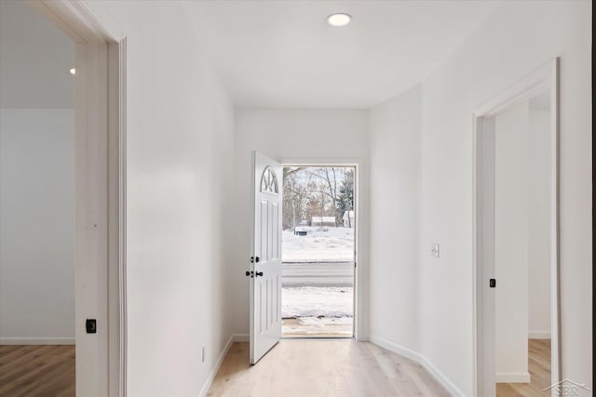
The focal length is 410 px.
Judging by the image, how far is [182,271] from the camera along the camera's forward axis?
8.13 ft

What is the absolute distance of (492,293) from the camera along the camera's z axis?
2.71m

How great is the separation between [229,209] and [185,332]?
203 centimetres

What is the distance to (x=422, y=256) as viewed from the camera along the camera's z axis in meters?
3.83

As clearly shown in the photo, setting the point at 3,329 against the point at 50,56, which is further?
the point at 3,329

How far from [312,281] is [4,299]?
474cm

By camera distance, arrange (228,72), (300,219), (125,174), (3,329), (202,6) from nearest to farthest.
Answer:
1. (125,174)
2. (202,6)
3. (228,72)
4. (3,329)
5. (300,219)

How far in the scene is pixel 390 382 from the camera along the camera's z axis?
3371mm

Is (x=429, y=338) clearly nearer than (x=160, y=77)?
No

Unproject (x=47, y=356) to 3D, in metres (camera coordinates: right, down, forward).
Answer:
(-2.44, 1.55, 4.03)

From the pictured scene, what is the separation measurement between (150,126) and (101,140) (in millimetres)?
415

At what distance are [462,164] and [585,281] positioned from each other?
4.64 feet

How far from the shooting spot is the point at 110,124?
152 centimetres

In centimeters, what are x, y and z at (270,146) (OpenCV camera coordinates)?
(-31, -59, 470)

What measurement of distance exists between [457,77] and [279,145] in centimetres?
218

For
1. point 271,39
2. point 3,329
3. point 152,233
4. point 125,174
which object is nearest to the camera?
point 125,174

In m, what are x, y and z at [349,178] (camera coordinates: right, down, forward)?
(0.98, -0.39, 7.80)

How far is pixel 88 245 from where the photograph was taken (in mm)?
1508

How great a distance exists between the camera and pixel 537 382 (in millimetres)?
3348

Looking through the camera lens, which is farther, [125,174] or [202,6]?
[202,6]

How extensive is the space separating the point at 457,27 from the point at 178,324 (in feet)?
8.35

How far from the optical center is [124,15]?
1609mm

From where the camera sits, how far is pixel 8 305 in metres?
4.34
